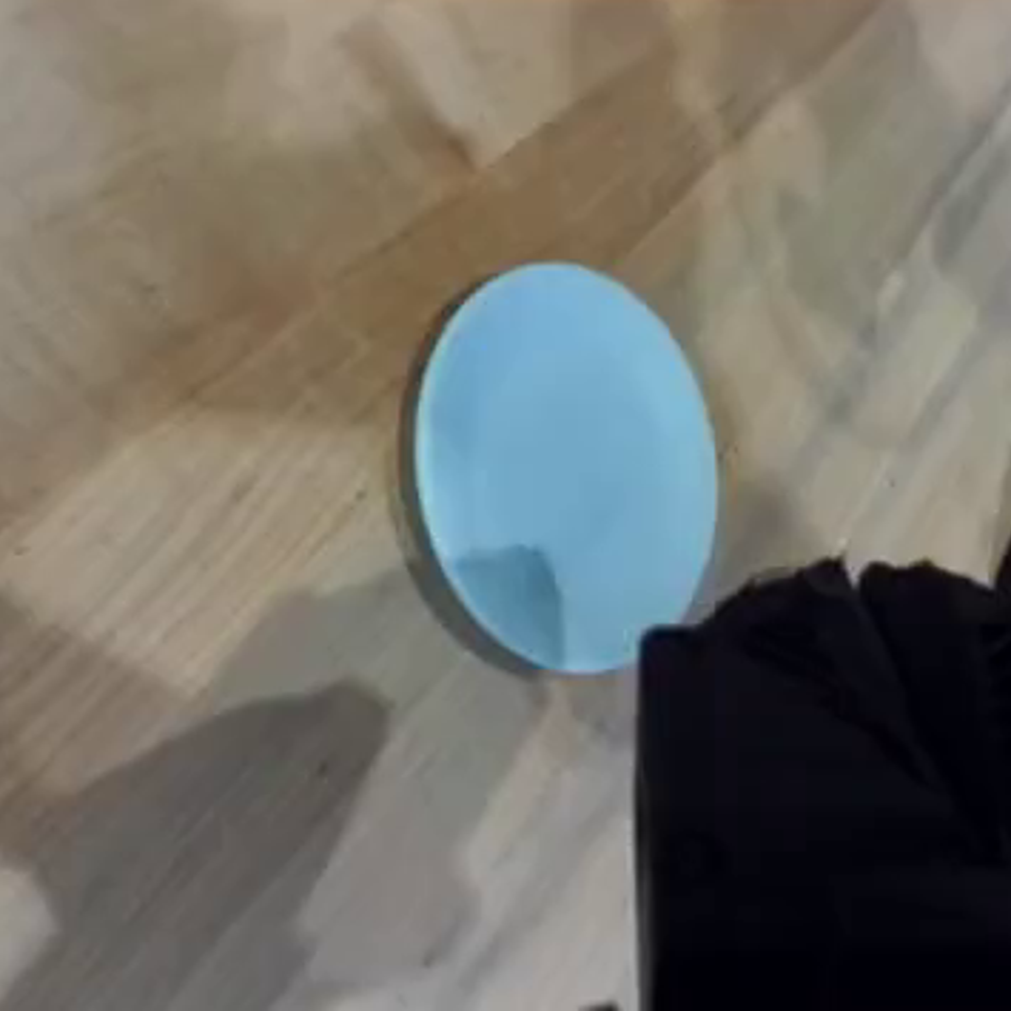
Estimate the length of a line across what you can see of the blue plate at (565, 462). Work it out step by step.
Real size ≈ 11.3 cm
Opposite edges: (559, 263), (559, 673)
Size in pixels = 673 − 263 = 410 px
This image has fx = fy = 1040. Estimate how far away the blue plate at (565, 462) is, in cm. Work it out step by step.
Depth = focal length × real size ÷ size in pixels = 1040 × 11.3 ÷ 410 = 28.7 cm
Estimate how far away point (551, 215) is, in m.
0.30
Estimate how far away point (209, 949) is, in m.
0.21
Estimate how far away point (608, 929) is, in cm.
29.3
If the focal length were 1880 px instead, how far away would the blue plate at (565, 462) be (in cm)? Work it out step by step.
Depth = focal length × real size ÷ size in pixels = 1880 × 11.3 ÷ 410 = 51.8 cm
